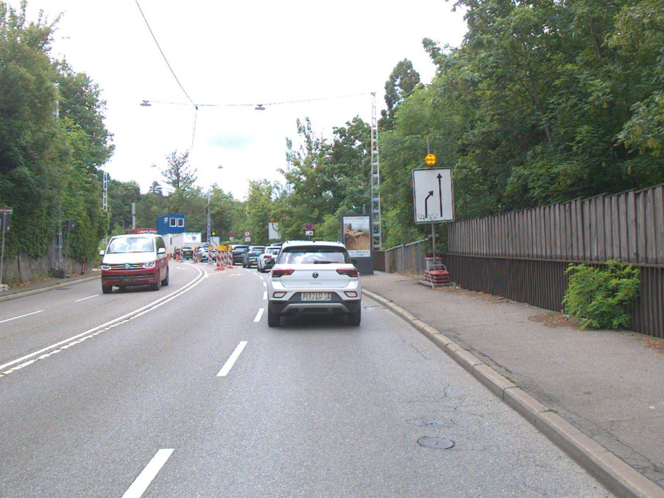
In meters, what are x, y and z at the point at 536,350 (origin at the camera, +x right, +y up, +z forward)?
(2.54, -1.20, 9.00)

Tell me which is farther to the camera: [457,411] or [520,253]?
[520,253]

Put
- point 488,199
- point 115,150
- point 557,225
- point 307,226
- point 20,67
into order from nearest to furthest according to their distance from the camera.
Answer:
point 557,225 → point 488,199 → point 20,67 → point 115,150 → point 307,226

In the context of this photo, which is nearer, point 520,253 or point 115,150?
point 520,253

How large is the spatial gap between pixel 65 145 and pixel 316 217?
28.8m

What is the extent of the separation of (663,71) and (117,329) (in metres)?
10.6

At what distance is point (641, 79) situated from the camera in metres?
16.9

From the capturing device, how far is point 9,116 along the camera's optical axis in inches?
1162

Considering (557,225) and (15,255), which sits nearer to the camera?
(557,225)

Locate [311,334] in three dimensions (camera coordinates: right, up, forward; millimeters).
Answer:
(-335, -1379, 12243)

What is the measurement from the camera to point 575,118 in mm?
16224

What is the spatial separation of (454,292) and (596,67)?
6713 mm

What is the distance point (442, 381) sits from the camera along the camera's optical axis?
26.8 ft

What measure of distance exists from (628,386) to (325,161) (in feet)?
205

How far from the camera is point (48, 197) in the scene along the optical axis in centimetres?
3134

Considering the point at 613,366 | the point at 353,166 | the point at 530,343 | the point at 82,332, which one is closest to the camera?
the point at 613,366

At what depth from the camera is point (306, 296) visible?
1276 cm

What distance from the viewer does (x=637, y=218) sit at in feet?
34.3

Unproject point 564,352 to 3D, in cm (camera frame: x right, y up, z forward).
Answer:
(282, -119, 874)

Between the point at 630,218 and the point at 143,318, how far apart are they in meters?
9.60

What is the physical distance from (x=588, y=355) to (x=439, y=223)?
51.5 feet

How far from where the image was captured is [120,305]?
62.7ft

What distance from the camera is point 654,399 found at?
6122 mm
